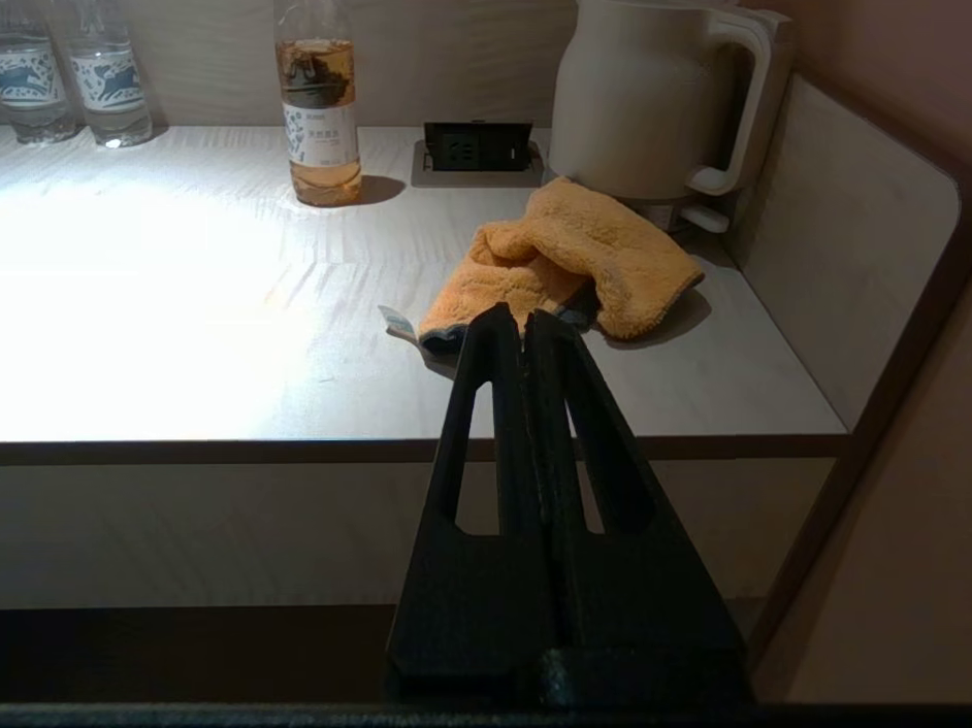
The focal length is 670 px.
1. In this image, is the white care label at column 102, row 71 narrower than 0.035 m?
No
2. Say which is more distant from the camera: the white care label at column 102, row 71 or the cloth at column 579, row 241.
white care label
